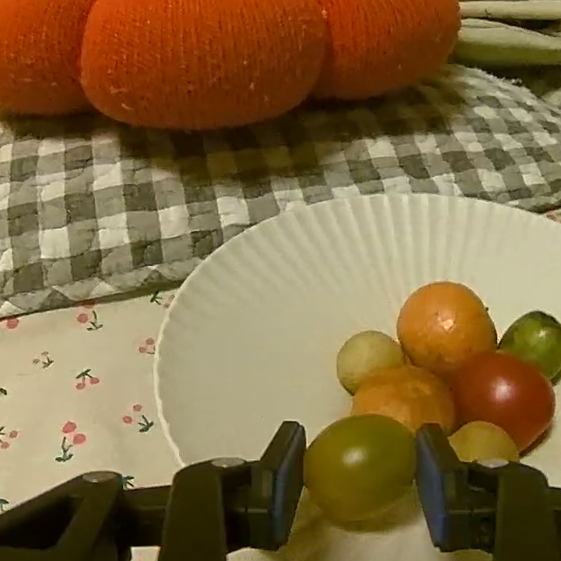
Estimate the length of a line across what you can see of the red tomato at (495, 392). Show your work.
Physical span ~ 3.9 cm
Endpoints: (454, 374), (553, 418)
Span in pixels = sqrt((553 - 454)**2 + (418 - 374)**2) = 108 px
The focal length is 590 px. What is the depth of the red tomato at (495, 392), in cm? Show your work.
Depth = focal length * physical span / span in pixels = 590 * 3.9 / 108 = 21.3 cm
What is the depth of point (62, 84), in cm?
26.1
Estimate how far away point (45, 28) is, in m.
0.24
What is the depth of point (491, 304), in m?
0.26
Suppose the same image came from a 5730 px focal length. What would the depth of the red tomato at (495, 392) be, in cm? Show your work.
Depth = focal length * physical span / span in pixels = 5730 * 3.9 / 108 = 206.9 cm
